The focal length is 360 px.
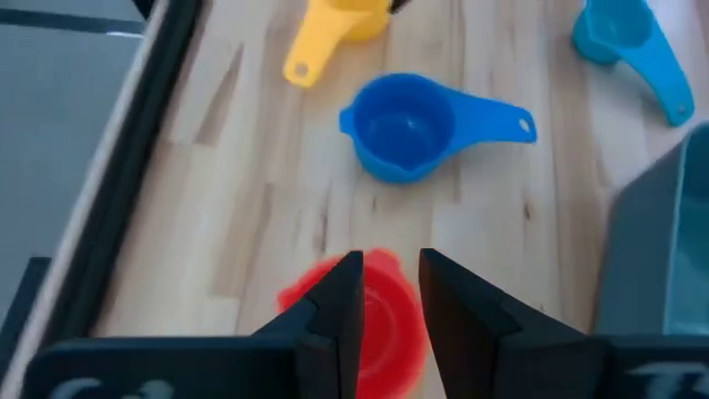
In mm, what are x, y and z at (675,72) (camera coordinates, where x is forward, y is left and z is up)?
(311, -278, 113)

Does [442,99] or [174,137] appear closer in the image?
[442,99]

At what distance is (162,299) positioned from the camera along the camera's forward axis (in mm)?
253

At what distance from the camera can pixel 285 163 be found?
0.293 metres

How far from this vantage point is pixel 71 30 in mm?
1305

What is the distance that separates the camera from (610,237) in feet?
0.894

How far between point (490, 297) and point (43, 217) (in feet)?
4.499

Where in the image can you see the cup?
[381, 316]

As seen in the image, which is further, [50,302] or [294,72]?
[294,72]

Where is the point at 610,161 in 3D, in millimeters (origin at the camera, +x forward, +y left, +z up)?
(302, -215, 35)

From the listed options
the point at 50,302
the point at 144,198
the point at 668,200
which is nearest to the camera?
the point at 668,200

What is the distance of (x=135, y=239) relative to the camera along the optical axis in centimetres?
26.7

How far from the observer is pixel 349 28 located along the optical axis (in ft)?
0.982

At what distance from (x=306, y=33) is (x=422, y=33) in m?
0.118

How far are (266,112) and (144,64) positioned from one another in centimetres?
11.2

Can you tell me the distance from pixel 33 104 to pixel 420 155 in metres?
1.478

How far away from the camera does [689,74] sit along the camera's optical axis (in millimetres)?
336

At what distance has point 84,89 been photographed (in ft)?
3.984
